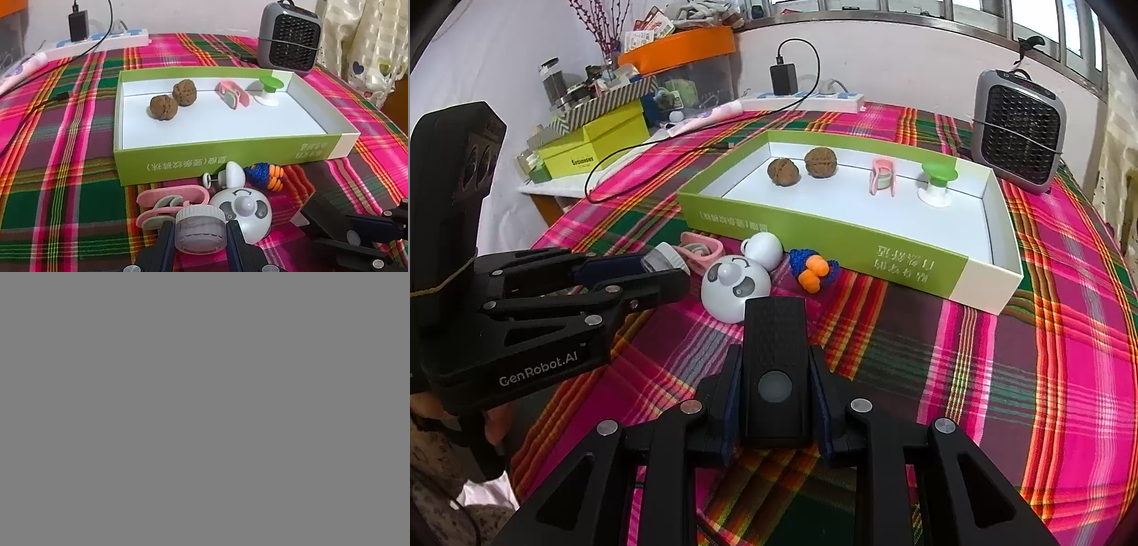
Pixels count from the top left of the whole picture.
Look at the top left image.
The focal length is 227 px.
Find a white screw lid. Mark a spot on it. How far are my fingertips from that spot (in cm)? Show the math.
Where the fingertips would meet: pixel (199, 228), depth ≈ 13.1 cm
White screw lid: pixel (201, 212), depth ≈ 11.1 cm
Forward = object depth − fingertip depth = 11.1 − 13.1 = -2.0 cm
Right of the fingertips ≈ 0.1 cm
Down from the fingertips ≈ -1.4 cm
Straight-line distance = √(forward² + right² + down²) = √((-2.0)² + 0.1² + (-1.4)²) = 2.4 cm
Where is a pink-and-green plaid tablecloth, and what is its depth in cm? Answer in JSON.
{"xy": [35, 214], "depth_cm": 13.8}
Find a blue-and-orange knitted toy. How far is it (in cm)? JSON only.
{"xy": [264, 175], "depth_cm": 16.9}
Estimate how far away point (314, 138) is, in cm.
17.8
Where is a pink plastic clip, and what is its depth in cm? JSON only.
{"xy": [163, 205], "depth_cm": 14.9}
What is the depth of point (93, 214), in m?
0.148
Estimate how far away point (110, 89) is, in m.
0.266
